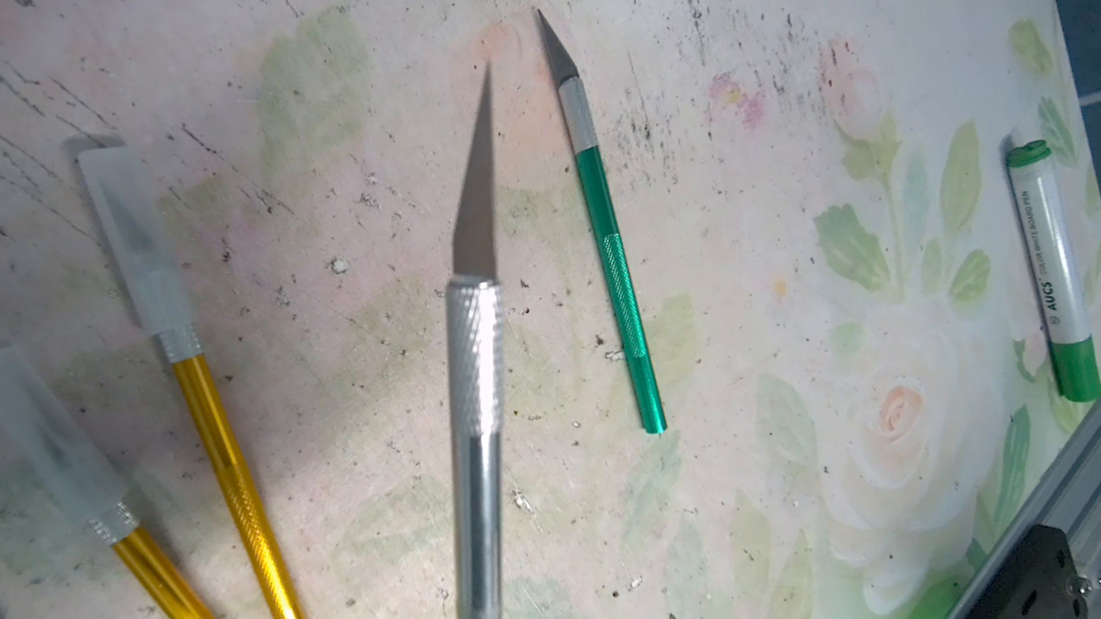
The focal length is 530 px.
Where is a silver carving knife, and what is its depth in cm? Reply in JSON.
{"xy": [475, 368], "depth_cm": 7.6}
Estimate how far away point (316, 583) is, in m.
0.149
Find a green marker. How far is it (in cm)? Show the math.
Pixel: (1051, 272)
Opposite edges: (1026, 143), (1086, 401)
Span in the image = √((1086 - 1026)² + (401 - 143)²) = 265 px
Actual span ≈ 13.6 cm
Depth = focal length × actual span / span in the image = 530 × 13.6 / 265 = 27.2 cm
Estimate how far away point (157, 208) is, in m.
0.123
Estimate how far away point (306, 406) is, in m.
0.145
